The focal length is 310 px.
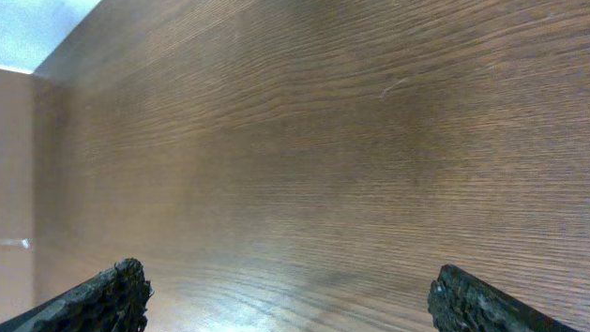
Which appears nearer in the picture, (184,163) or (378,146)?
(378,146)

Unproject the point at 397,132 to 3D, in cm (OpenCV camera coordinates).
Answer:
(6.3, -2.1, 18.9)

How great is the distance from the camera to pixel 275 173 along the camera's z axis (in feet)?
0.824

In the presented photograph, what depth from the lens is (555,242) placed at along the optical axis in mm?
141

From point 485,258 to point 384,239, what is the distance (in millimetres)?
55

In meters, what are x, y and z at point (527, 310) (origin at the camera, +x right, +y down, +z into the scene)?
(0.050, 0.031, 0.065)

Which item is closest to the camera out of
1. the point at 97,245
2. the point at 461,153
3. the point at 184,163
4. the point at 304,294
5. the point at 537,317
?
the point at 537,317

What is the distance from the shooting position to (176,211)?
34.4 cm

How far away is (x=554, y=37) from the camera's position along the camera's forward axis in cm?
14.3

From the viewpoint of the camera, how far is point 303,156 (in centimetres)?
23.4

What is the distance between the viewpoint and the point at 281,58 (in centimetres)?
25.0

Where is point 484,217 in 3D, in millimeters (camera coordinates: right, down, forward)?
(99, 27, 159)

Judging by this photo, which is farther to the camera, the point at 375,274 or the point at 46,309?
the point at 375,274

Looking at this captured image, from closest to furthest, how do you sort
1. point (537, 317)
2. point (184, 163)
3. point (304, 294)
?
point (537, 317) → point (304, 294) → point (184, 163)

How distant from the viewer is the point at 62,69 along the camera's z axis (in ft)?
2.092

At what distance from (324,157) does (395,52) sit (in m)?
0.084

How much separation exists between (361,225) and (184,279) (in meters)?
0.226

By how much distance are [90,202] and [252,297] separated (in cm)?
40.9

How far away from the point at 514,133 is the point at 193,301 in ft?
1.043

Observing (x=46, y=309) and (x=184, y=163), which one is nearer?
(x=46, y=309)

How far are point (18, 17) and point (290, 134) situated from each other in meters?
0.594

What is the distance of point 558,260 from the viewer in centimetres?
14.0

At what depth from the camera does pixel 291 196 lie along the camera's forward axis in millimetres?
241
